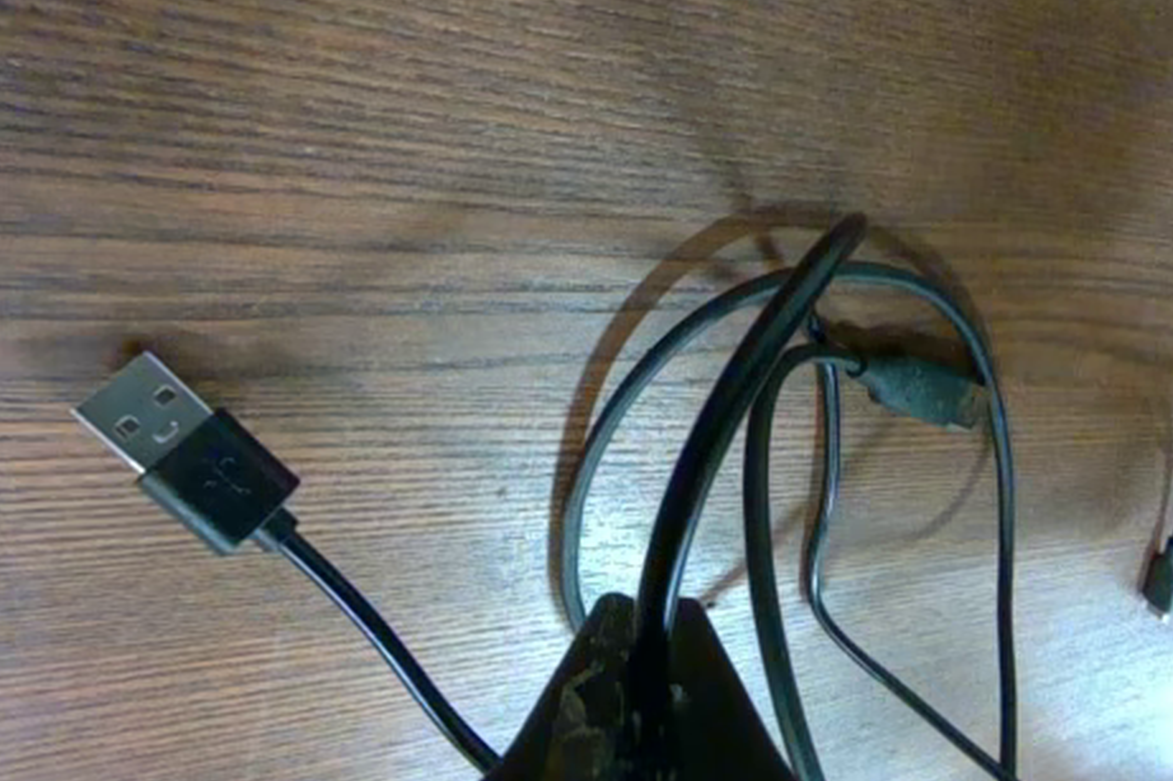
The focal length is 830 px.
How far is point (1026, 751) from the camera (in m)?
0.338
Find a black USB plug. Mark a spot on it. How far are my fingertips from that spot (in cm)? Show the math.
Where the fingertips would meet: at (660, 639), depth ~ 9.5 cm
Black USB plug: at (217, 482), depth ~ 11.6 cm
Ahead = object depth - fingertip depth = 11.6 - 9.5 = 2.1 cm
Right of the fingertips ~ -6.3 cm
Down from the fingertips ~ -1.5 cm
Distance = sqrt(ahead**2 + right**2 + down**2) = sqrt(2.1**2 + (-6.3)**2 + (-1.5)**2) = 6.8 cm
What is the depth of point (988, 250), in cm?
19.2
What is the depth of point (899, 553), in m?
0.229
